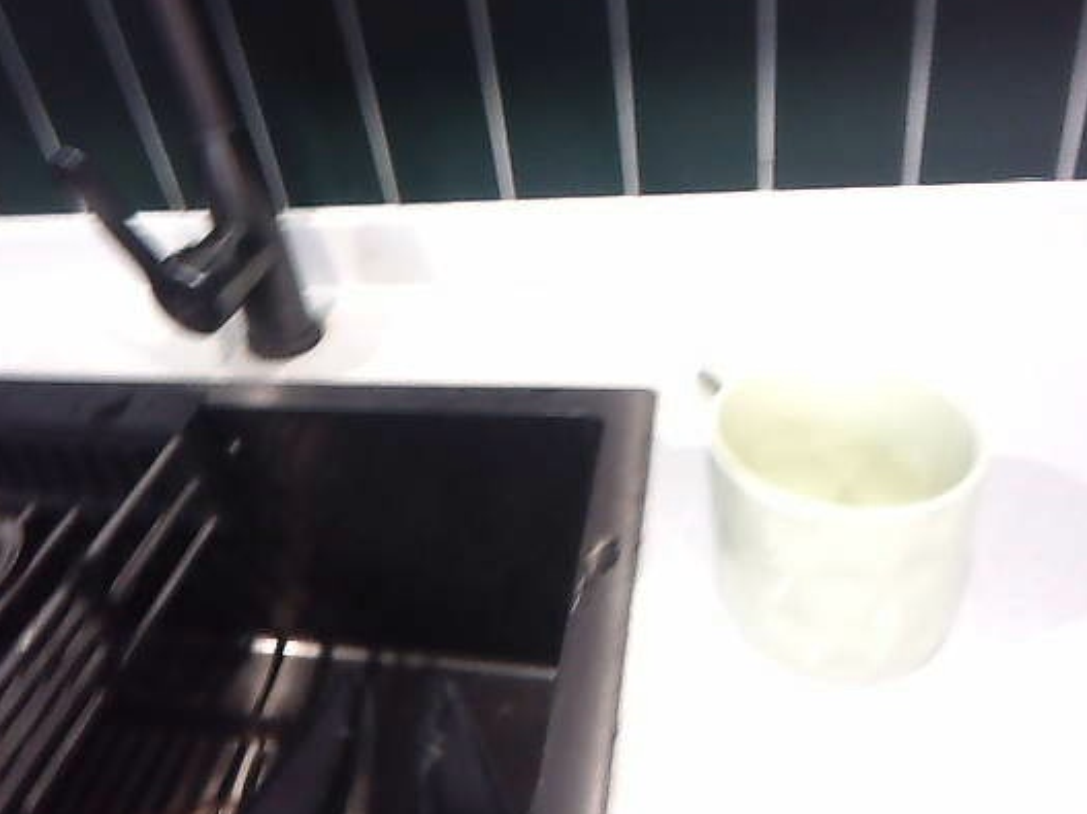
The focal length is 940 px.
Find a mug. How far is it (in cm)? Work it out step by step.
Position in the image: (844, 475)
Edges: (847, 376), (847, 679)
Apparent size = 679 - 376 = 303 px
Actual size ≈ 11.0 cm
Depth = focal length × actual size / apparent size = 940 × 11.0 / 303 = 34.1 cm
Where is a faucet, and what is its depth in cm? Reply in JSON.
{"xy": [236, 268], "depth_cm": 52.5}
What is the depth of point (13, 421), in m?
0.549
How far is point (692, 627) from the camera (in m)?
0.376
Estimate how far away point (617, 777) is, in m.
0.328
